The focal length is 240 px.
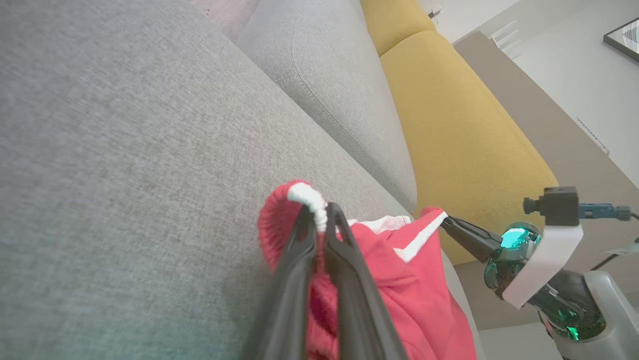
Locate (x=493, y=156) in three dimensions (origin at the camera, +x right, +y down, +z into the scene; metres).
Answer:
(0.490, -0.100, 0.676)

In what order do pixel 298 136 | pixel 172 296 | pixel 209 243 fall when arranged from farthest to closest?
pixel 298 136, pixel 209 243, pixel 172 296

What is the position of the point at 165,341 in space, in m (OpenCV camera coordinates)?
(-0.054, 0.053, 0.084)

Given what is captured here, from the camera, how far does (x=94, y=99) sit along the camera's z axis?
0.319ft

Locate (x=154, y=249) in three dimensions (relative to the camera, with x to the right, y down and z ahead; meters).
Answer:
(-0.064, 0.022, 0.093)

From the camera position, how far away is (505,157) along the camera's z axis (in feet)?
2.19

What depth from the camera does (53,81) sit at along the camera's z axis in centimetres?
8.7

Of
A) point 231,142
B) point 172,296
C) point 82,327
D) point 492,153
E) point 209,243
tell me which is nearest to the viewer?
point 82,327

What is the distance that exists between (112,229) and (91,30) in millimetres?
99

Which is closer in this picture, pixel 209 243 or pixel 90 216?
pixel 90 216

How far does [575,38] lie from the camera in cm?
122.3

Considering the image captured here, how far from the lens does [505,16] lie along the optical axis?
1.41 metres

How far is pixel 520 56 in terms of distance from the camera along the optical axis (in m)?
1.40

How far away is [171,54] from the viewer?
14.5 centimetres

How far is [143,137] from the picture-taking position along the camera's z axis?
10.8cm

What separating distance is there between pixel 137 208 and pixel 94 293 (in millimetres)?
32

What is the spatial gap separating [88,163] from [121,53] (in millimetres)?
67

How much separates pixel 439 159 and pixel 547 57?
1.23 meters

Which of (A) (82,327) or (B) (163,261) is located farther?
(B) (163,261)

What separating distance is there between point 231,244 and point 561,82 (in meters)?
1.76

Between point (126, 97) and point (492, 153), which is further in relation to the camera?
point (492, 153)

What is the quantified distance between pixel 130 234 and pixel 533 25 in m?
2.17

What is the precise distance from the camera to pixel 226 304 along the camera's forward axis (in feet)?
0.35
